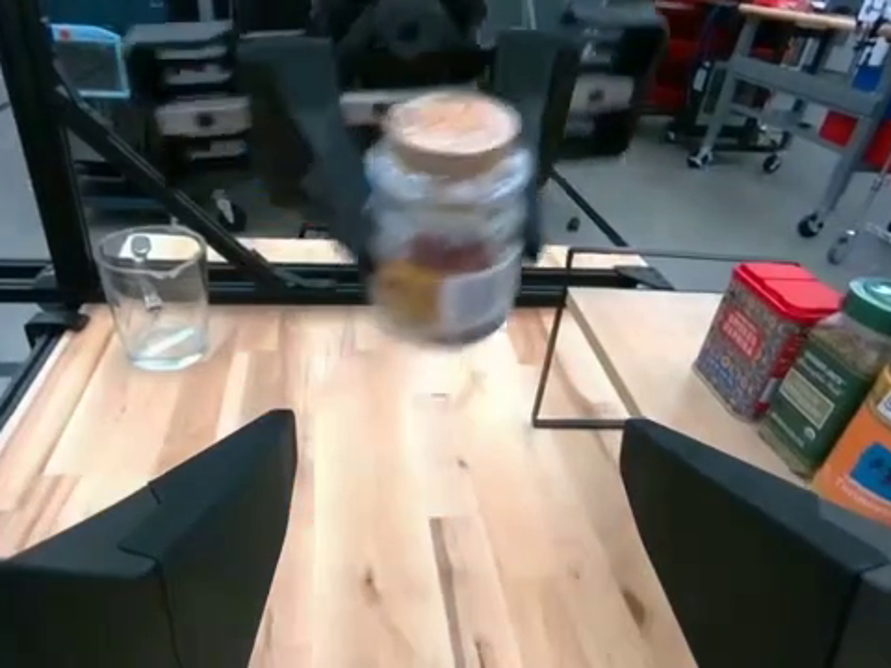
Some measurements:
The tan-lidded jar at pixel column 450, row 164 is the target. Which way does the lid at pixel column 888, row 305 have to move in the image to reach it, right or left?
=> left
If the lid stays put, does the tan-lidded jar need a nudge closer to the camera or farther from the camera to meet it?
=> farther
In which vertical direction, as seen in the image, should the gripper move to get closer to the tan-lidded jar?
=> up
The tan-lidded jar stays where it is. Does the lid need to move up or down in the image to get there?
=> up
